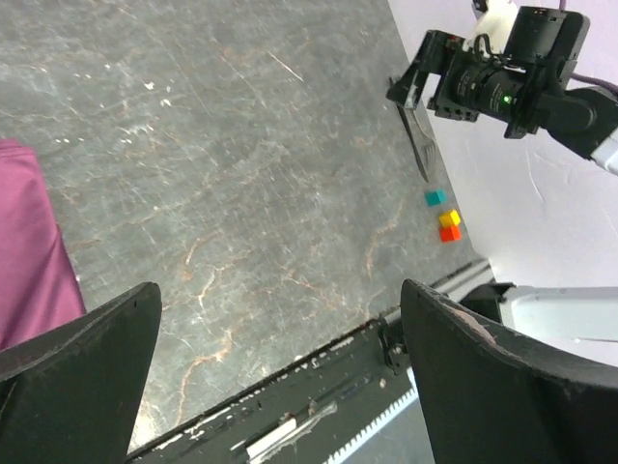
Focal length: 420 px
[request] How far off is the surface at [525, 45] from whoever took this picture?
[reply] About 44.4 centimeters.
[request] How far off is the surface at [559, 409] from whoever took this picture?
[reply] About 6.4 centimeters.
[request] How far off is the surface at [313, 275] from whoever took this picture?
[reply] About 55.1 centimeters.
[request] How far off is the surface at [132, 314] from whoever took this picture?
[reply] About 11.6 centimeters.
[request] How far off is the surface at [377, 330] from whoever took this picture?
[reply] About 60.7 centimeters.
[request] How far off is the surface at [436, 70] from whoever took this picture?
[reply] About 53.8 centimeters.
